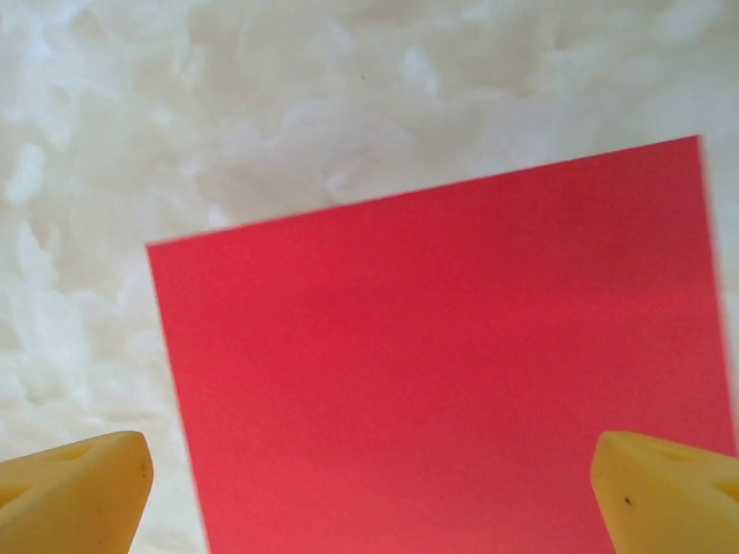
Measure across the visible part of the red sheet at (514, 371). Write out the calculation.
Physical span ≈ 18.7 cm
Edge pixels: (186, 437), (721, 331)
Span in the image = sqrt((721 - 186)^2 + (437 - 331)^2) = 545 px
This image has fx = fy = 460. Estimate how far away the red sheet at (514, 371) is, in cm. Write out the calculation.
Depth = focal length * physical span / span in the image = 460 * 18.7 / 545 = 15.8 cm
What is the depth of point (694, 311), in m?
0.139
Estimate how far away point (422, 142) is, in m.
0.147
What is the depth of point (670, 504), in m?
0.071
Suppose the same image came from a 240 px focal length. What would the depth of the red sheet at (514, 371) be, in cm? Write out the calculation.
Depth = focal length * physical span / span in the image = 240 * 18.7 / 545 = 8.2 cm
